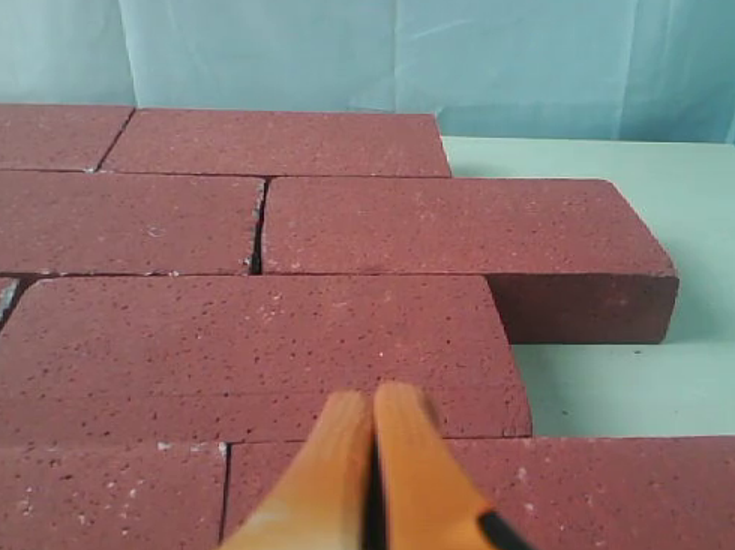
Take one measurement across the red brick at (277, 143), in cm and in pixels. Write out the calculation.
True span ≈ 23.1 cm
Endpoints: (119, 141), (442, 146)
Span in pixels = √((442 - 119)² + (146 - 141)²) = 323 px
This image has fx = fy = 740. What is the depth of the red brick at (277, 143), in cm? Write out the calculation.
Depth = focal length · true span / span in pixels = 740 · 23.1 / 323 = 52.9 cm
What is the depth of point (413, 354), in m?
0.343
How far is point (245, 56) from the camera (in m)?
0.690
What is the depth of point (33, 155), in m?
0.501
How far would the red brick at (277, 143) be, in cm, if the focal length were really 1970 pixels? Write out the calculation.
Depth = focal length · true span / span in pixels = 1970 · 23.1 / 323 = 140.9 cm
